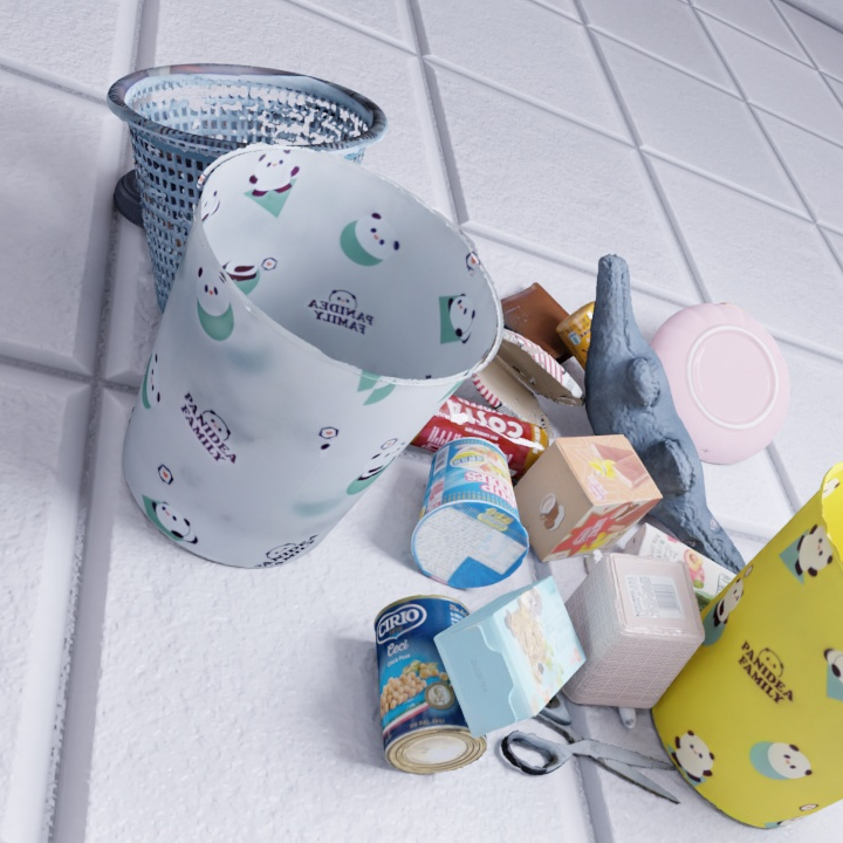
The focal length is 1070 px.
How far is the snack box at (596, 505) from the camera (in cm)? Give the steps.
Edges: (524, 527), (639, 458)
Physical size ≈ 12.6 cm
Size in pixels = √((639 − 524)² + (527 − 458)²) = 134 px
Depth = focal length × physical size ÷ size in pixels = 1070 × 12.6 ÷ 134 = 100.6 cm
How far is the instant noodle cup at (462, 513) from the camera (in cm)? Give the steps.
Edges: (469, 437), (469, 588)
Physical size ≈ 13.2 cm
Size in pixels = 588 − 437 = 151 px
Depth = focal length × physical size ÷ size in pixels = 1070 × 13.2 ÷ 151 = 93.5 cm
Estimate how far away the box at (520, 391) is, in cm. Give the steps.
Edges: (498, 346), (582, 404)
Physical size ≈ 10.2 cm
Size in pixels = √((582 − 498)² + (404 − 346)²) = 102 px
Depth = focal length × physical size ÷ size in pixels = 1070 × 10.2 ÷ 102 = 107.0 cm
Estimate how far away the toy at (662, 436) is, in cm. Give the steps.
Edges: (607, 254), (734, 574)
Physical size ≈ 35.2 cm
Size in pixels = √((734 − 607)² + (574 − 254)²) = 344 px
Depth = focal length × physical size ÷ size in pixels = 1070 × 35.2 ÷ 344 = 109.5 cm
